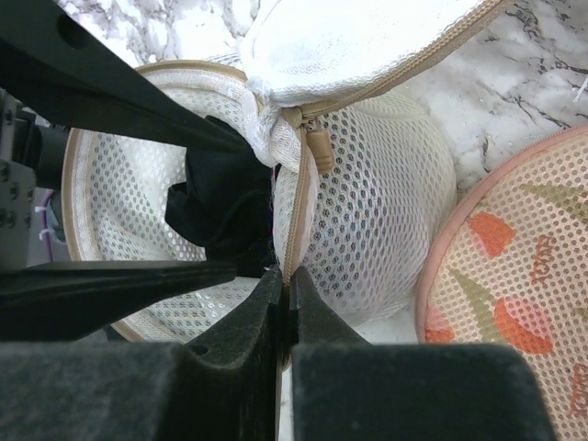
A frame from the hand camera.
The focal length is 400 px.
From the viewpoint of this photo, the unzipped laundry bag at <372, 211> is 0.161 m away.
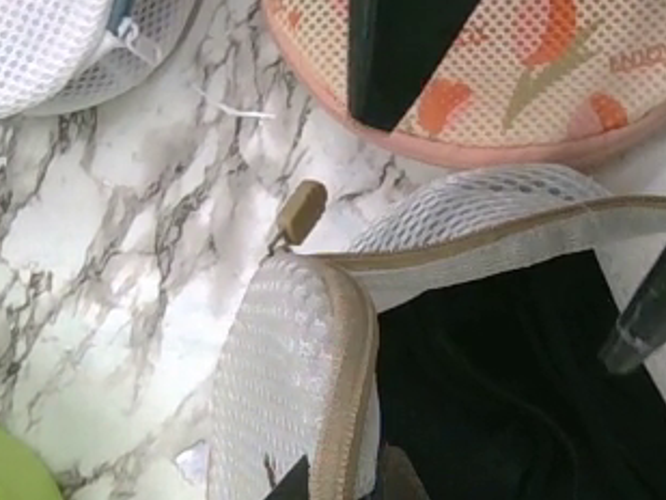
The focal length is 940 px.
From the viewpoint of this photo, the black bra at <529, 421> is 0.258 m away.
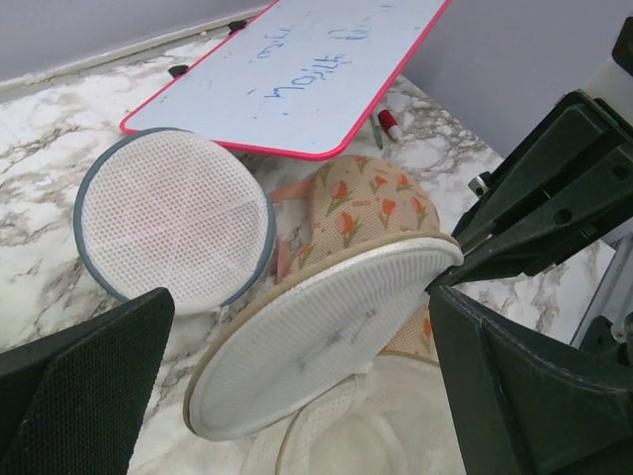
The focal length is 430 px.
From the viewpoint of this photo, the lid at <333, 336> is 0.226 m away.
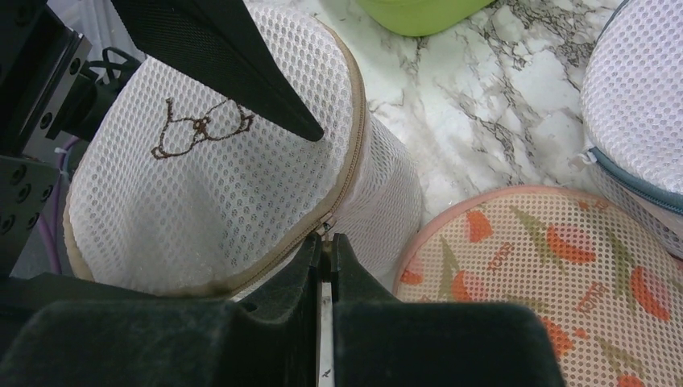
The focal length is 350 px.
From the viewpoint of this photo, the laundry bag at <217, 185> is 0.148 m away.
